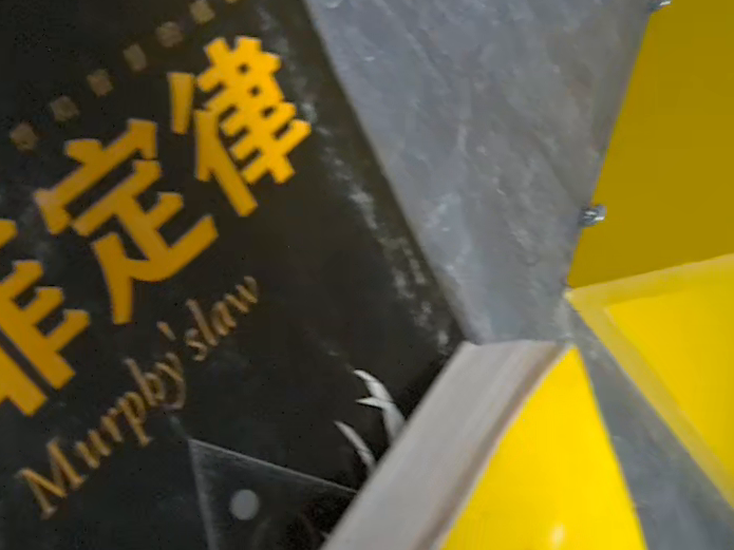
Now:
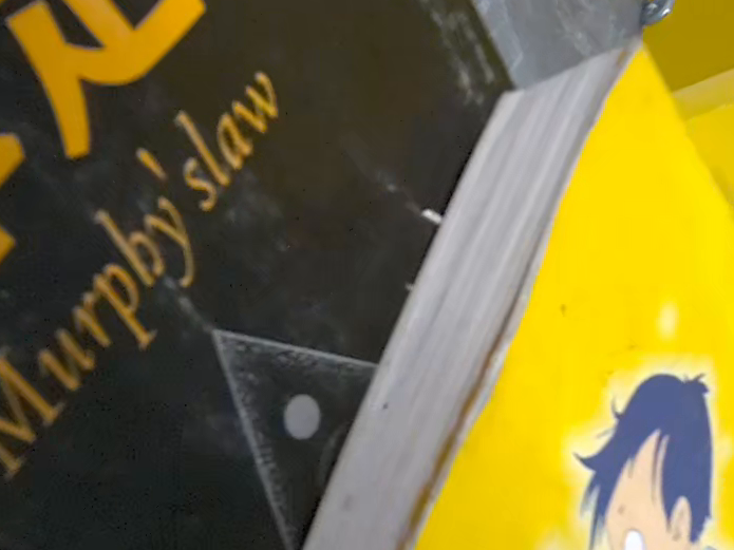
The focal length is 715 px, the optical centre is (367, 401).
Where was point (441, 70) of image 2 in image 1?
[382, 275]
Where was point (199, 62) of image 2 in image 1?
[208, 269]
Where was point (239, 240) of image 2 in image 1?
[217, 381]
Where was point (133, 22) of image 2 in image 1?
[169, 244]
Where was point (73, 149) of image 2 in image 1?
[119, 319]
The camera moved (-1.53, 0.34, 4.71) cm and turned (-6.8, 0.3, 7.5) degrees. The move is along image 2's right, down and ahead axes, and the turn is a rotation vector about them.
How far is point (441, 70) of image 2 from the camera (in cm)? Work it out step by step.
Match in image 1: (382, 275)
Lens distortion: small, but non-square pixels can throw off triangulation
Estimated depth ≈ 11.7 cm
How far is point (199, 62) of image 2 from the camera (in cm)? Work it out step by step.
Match in image 1: (208, 269)
Lens distortion: small, but non-square pixels can throw off triangulation
Estimated depth ≈ 9.0 cm
